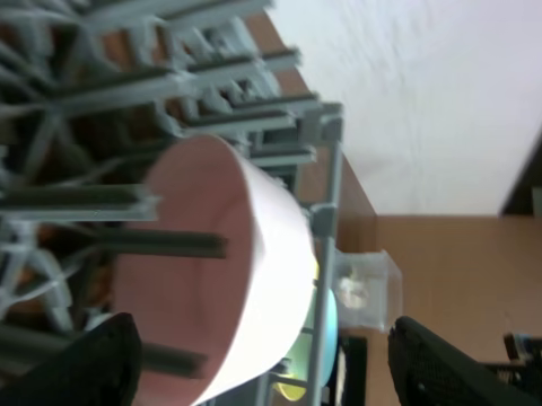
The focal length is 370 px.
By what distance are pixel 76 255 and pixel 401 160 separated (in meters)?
0.75

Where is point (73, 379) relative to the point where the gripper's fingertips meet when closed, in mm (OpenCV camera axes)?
(-35, 0, -26)

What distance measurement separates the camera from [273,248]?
0.17 meters

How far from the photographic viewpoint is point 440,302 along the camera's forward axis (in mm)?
1089

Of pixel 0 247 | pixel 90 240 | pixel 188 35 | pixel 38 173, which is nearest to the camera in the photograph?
pixel 0 247

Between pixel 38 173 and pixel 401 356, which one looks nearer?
pixel 401 356

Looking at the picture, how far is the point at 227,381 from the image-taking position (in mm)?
164

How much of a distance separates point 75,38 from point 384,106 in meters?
0.53

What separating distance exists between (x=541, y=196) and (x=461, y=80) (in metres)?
0.76

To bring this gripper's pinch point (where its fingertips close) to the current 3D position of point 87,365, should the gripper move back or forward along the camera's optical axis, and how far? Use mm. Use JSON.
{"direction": "back", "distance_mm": 22}

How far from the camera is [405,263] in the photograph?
3.806ft

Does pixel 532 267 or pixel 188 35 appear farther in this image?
pixel 532 267

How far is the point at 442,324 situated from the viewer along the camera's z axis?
3.515 ft

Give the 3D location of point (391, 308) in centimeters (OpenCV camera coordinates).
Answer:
(27.6, 24.2, 84.4)

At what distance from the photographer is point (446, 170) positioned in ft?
2.79

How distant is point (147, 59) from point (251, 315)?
0.18m

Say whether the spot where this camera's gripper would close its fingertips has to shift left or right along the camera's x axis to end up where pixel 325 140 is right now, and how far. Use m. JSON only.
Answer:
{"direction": "right", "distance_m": 0.055}

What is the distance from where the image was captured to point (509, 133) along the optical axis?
67.0 cm

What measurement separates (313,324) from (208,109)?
0.646 ft

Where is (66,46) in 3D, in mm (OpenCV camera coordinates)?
(-105, -80, 185)

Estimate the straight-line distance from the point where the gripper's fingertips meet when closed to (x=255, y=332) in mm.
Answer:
78

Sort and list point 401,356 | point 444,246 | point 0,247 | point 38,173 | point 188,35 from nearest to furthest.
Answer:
point 401,356
point 0,247
point 38,173
point 188,35
point 444,246

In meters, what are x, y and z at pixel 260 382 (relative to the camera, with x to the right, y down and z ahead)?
(-0.009, 0.143, 0.289)

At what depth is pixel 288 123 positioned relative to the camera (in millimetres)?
264

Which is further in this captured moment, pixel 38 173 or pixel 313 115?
pixel 313 115

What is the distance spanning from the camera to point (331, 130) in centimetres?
36.0

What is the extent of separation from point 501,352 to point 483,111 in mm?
734
